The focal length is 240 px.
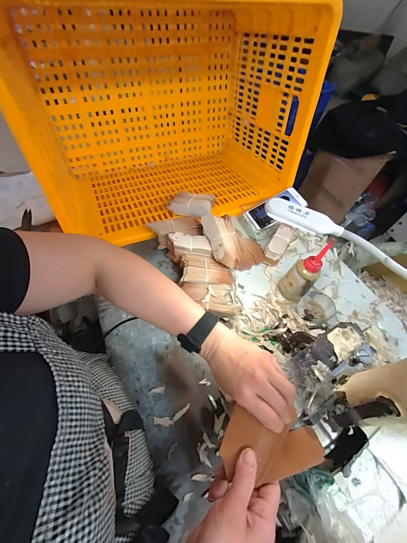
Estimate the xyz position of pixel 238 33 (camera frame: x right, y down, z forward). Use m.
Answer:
(0.101, -0.682, 0.685)

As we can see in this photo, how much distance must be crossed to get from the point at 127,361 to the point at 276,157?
66.5cm

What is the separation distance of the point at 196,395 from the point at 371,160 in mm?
1546

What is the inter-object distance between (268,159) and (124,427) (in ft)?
2.470

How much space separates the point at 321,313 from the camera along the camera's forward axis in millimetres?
536

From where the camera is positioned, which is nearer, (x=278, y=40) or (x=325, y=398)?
(x=325, y=398)

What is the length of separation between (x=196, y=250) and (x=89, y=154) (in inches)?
20.16

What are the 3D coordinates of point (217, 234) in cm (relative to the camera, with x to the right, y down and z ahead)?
(3.0, -8.1, 52.5)

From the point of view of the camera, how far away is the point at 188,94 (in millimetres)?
767

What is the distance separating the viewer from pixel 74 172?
0.768 metres

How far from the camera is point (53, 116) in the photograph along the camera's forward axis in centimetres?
66.4

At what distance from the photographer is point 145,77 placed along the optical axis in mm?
689

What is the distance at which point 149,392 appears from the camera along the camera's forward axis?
0.435m

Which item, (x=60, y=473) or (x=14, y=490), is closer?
(x=14, y=490)

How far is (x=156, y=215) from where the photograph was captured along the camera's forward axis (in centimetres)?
66.0

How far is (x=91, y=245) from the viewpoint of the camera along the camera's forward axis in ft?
1.003

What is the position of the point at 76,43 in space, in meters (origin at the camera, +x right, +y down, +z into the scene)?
(-0.307, -0.552, 0.580)

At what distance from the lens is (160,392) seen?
17.09 inches

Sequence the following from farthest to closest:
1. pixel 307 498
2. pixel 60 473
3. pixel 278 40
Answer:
1. pixel 278 40
2. pixel 307 498
3. pixel 60 473

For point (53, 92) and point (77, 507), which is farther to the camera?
point (53, 92)

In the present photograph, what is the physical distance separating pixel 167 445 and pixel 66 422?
0.915 feet

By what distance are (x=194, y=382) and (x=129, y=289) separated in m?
0.247

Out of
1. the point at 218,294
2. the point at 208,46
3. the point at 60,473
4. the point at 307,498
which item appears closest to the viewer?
the point at 60,473
